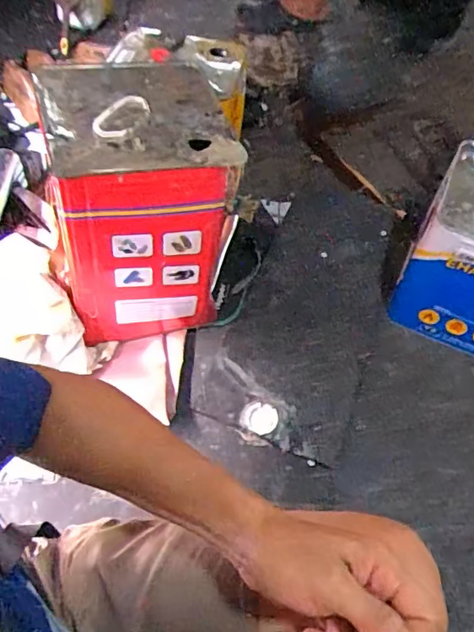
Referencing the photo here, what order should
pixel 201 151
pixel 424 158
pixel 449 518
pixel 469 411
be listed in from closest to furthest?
1. pixel 201 151
2. pixel 449 518
3. pixel 469 411
4. pixel 424 158

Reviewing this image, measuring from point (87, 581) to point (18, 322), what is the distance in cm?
39.4

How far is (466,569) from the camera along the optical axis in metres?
0.73

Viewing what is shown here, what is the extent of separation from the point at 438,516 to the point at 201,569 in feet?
1.65

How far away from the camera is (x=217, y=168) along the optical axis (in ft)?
2.05

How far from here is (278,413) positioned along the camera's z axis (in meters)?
0.81

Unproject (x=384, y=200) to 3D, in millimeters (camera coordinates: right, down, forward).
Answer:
(333, -262, 1153)

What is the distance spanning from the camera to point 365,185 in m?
1.18

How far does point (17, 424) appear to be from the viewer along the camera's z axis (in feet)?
1.29

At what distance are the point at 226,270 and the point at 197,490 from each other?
63.7cm

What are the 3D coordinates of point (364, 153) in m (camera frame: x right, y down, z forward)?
(0.331, -0.422, 1.317)

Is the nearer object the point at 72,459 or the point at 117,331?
the point at 72,459

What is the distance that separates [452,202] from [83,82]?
565mm

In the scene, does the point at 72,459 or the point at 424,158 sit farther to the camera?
the point at 424,158

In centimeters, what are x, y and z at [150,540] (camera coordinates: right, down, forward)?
(-7.7, 20.0, 46.6)

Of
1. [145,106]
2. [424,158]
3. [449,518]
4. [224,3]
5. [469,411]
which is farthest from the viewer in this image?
[224,3]

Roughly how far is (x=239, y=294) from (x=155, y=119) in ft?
1.20

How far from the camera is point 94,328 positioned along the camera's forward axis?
31.20 inches

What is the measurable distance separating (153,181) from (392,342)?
53.7cm

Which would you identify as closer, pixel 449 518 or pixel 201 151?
pixel 201 151

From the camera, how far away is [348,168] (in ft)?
4.03

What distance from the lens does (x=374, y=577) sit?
0.31 meters

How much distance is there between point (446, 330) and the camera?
0.90 meters
